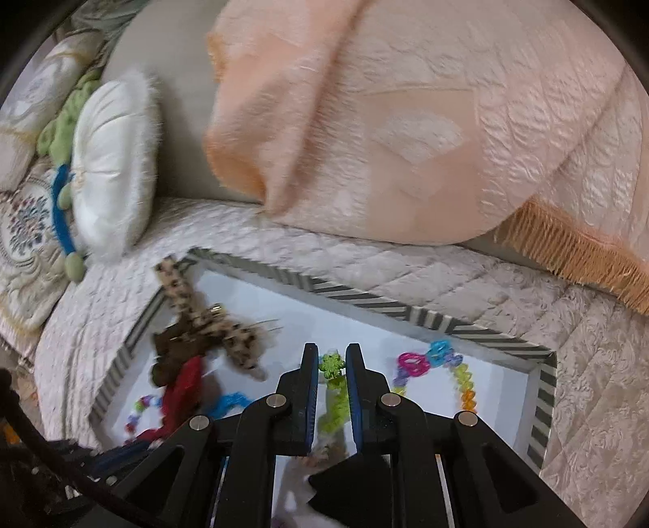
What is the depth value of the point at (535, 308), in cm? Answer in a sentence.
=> The distance from the camera to the point at (535, 308) is 16.1cm.
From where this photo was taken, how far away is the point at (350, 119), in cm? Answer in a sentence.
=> The camera sees the point at (350, 119) at a depth of 17.8cm.
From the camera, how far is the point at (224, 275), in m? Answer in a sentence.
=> Measured from the camera, the point at (224, 275) is 0.245m away.
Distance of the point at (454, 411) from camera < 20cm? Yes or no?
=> yes
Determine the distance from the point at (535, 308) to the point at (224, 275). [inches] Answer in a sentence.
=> The distance separating the point at (535, 308) and the point at (224, 275) is roughly 11.8in.
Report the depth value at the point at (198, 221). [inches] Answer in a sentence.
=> The distance from the camera to the point at (198, 221) is 14.0in.
